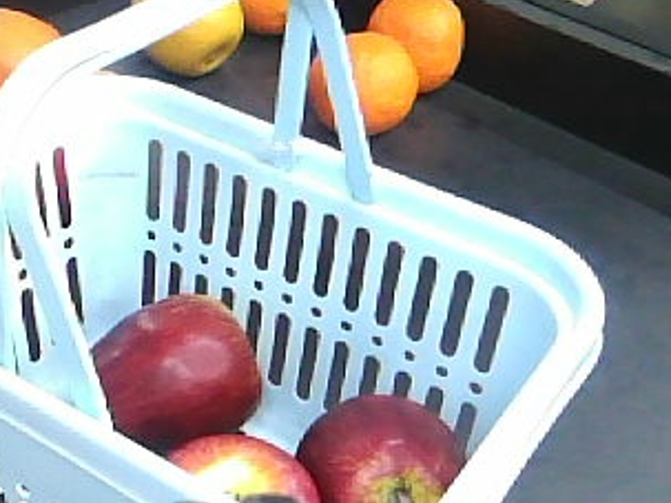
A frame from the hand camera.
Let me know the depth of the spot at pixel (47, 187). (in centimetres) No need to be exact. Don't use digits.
Fifty centimetres
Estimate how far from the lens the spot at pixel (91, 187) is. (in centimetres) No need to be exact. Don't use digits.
Fifty-three centimetres
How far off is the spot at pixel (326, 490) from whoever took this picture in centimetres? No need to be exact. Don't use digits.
Forty-four centimetres
